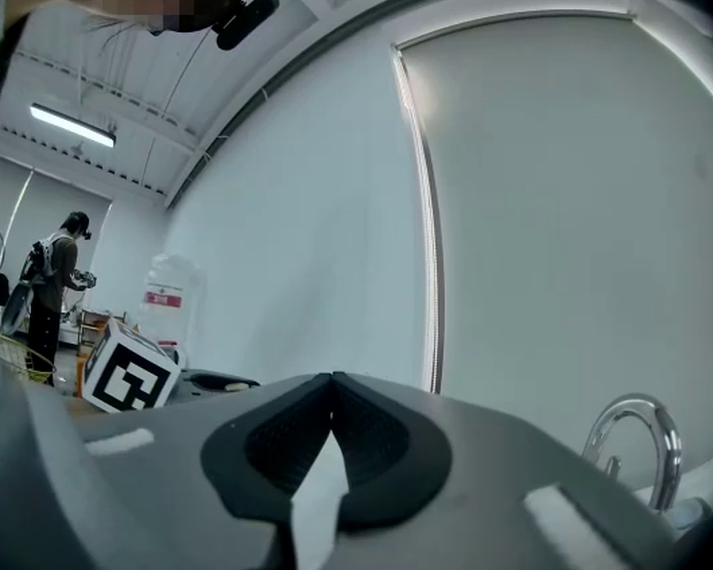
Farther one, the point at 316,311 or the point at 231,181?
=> That would be the point at 231,181.
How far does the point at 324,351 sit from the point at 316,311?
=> They're about 88 mm apart.
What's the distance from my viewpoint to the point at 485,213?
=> Roughly 465 mm.
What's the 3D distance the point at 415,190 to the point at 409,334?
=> Looks like 296 mm.
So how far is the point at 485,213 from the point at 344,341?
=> Just about 465 mm.
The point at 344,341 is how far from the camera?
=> That's 398 mm.
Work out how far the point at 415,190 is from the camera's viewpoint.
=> Approximately 407 mm.
